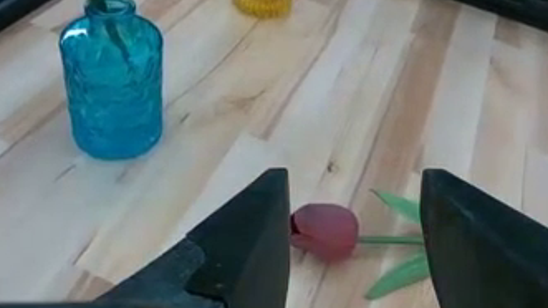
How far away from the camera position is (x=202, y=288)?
0.064 metres

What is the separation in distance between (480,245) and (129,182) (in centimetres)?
32.1

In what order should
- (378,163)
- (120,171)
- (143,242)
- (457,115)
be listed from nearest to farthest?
(143,242) < (120,171) < (378,163) < (457,115)

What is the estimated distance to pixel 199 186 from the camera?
37.8cm

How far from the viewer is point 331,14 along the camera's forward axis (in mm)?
553

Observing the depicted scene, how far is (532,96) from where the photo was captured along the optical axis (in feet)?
1.655

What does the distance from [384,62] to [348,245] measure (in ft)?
0.757

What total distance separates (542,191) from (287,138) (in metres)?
0.209

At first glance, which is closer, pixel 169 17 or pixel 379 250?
pixel 379 250

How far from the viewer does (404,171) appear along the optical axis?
0.414 m

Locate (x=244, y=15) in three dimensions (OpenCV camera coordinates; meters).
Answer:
(-0.029, -0.138, 0.528)

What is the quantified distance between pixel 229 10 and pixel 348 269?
0.295m

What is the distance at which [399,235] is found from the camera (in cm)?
37.0

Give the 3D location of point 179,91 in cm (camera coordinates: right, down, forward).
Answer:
(-7.6, -5.1, 43.9)

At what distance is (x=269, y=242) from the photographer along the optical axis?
8.1 centimetres

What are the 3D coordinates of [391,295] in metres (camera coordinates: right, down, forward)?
(0.074, 0.088, 0.341)

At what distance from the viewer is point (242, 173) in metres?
0.391

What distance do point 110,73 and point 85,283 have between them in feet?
0.408

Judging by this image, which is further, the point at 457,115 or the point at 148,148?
the point at 457,115

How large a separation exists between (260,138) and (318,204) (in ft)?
0.305

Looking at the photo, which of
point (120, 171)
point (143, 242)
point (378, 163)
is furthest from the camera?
point (378, 163)

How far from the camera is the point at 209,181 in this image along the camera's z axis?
15.05 inches

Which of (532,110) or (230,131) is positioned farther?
(532,110)
